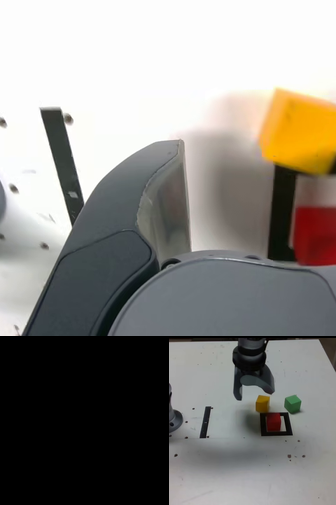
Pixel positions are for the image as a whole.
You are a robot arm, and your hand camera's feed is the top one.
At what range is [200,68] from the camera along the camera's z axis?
0.194 m

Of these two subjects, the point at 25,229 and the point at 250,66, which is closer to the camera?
the point at 250,66

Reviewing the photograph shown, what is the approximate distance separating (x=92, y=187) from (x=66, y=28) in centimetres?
13.0

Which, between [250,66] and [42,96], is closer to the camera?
[250,66]

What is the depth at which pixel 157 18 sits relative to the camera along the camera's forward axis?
187mm

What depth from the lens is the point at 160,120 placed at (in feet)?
0.706

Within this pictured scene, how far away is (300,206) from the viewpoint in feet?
0.723

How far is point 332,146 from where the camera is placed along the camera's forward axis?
0.519 feet

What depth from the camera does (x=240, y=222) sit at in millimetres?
238

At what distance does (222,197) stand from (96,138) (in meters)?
0.117

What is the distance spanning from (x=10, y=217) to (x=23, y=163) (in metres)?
0.071

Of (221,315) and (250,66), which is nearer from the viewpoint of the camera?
(221,315)

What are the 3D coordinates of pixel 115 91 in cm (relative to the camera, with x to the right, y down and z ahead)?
(-4.0, -5.9, 21.3)

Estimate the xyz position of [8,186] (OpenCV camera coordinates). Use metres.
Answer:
(-0.155, 0.017, 0.273)

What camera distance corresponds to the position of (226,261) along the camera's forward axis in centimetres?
6.0

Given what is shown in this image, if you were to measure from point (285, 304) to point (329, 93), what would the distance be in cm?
17.8

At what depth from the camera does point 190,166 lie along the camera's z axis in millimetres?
226
